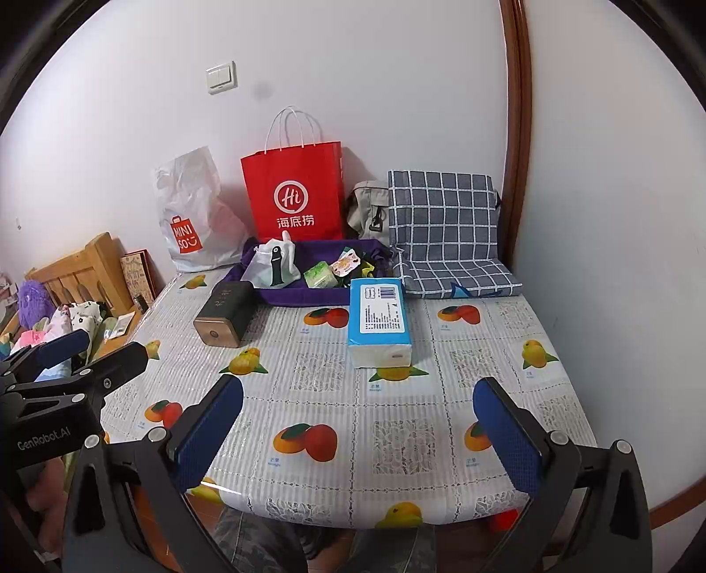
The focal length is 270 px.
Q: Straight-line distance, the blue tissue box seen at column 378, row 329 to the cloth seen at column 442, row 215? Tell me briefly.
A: Best guess: 0.341 m.
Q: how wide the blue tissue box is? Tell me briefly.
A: Just about 0.086 m.
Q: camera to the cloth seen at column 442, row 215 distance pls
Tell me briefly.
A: About 0.578 m from the camera.
